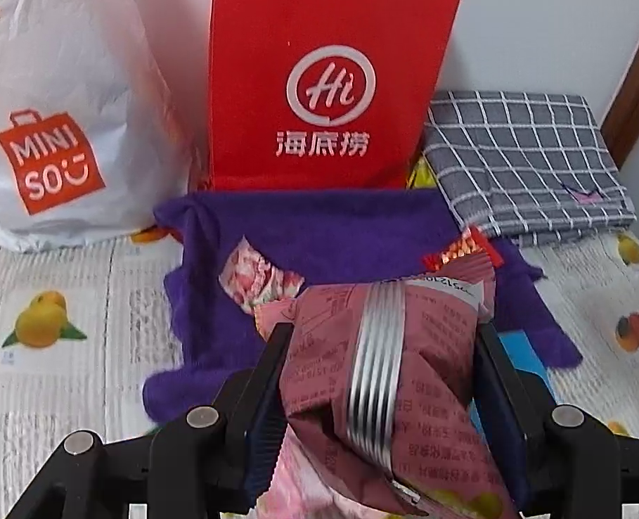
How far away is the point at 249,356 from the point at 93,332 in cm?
14.5

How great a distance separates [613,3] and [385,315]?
69.1 cm

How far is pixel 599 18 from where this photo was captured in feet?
1.581

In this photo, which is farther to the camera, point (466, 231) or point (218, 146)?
point (466, 231)

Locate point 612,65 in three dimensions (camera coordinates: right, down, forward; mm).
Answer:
(489, -328, 555)

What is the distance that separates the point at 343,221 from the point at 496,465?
1.327 feet

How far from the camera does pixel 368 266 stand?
438 mm

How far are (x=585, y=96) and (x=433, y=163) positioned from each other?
0.376 meters

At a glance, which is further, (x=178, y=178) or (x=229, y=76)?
(x=178, y=178)

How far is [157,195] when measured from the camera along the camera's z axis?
0.408m

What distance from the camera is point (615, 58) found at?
54.5 cm

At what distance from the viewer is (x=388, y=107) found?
0.410 meters

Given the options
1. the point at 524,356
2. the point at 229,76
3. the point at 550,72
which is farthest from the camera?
the point at 550,72

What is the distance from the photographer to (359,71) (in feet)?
1.220

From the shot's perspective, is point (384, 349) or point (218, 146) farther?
point (218, 146)

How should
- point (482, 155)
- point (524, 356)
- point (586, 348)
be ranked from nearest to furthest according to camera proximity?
point (524, 356)
point (586, 348)
point (482, 155)

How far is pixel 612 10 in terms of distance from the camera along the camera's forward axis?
0.472 metres

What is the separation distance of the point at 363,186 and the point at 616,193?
39.9 centimetres

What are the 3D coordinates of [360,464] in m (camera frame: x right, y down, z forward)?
(0.007, 0.043, 0.084)

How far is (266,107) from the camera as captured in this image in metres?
0.384

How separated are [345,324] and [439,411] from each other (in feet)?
0.091

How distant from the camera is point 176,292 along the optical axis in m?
0.354

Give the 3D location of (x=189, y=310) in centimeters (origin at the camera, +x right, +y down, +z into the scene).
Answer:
(-10.6, 4.2, 34.0)
